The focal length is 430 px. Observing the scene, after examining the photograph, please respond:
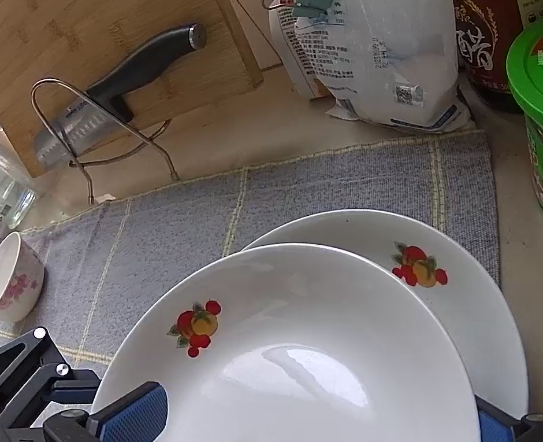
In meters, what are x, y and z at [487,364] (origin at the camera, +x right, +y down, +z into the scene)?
(0.082, 0.052, 0.141)

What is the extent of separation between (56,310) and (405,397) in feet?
1.256

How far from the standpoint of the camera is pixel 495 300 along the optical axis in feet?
0.480

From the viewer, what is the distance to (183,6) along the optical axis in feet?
0.904

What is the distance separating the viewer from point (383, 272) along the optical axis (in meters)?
0.132

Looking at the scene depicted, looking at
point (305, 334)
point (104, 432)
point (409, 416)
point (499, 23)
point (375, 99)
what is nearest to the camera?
point (104, 432)

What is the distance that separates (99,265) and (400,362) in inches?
13.15

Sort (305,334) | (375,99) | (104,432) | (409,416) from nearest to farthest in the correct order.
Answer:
(104,432), (409,416), (305,334), (375,99)

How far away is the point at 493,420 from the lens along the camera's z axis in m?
0.089

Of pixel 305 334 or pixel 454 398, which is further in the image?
pixel 305 334

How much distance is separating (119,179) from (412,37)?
1.151 feet

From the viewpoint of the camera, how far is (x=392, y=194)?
0.810 ft

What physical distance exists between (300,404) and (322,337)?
2.7cm

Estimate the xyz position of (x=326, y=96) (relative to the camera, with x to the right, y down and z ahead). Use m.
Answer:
(0.042, -0.102, 0.338)

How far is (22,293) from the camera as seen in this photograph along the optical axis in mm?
409

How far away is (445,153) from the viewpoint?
24.1cm

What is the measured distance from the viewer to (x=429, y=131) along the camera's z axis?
245mm

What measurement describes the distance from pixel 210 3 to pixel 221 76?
55mm

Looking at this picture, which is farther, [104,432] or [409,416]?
[409,416]

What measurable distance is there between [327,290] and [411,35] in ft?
0.475

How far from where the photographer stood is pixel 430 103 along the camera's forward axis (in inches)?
8.91

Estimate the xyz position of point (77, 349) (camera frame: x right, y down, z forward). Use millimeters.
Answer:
(-175, 107, 344)

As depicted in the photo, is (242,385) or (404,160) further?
(404,160)
